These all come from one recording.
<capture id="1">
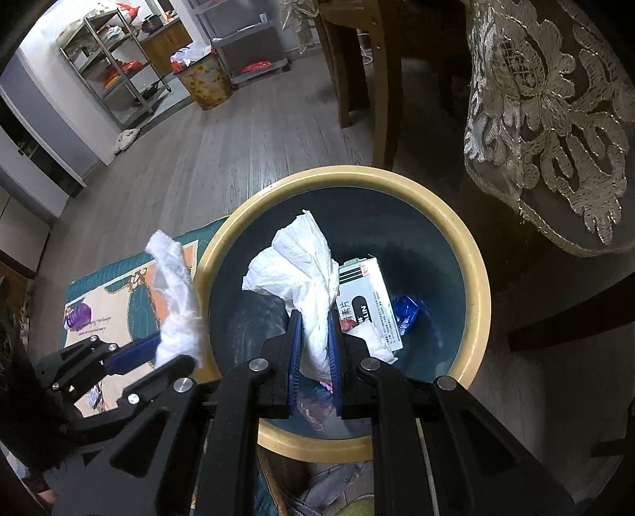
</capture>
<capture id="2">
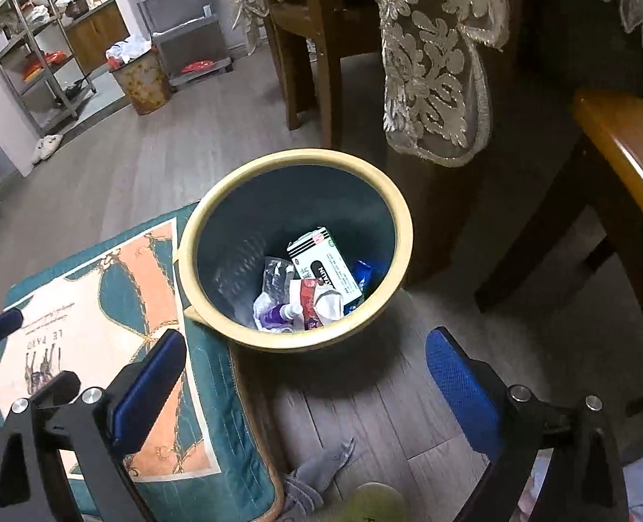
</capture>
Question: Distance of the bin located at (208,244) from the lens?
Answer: 35.2 centimeters

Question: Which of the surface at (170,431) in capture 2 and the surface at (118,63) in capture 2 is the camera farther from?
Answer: The surface at (118,63) in capture 2

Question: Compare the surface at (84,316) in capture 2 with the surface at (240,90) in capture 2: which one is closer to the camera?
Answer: The surface at (84,316) in capture 2

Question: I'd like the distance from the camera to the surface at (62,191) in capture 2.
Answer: 91.1 centimeters

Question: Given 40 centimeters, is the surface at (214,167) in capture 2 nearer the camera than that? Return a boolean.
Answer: False

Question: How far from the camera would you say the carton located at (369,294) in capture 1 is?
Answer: 30.9 centimeters

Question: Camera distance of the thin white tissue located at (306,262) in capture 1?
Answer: 12.7 centimeters

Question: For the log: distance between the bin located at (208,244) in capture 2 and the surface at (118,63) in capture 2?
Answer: 123.0 centimeters

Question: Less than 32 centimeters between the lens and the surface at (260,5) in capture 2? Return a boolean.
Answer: False

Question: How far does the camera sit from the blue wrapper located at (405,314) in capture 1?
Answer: 31.5 centimeters

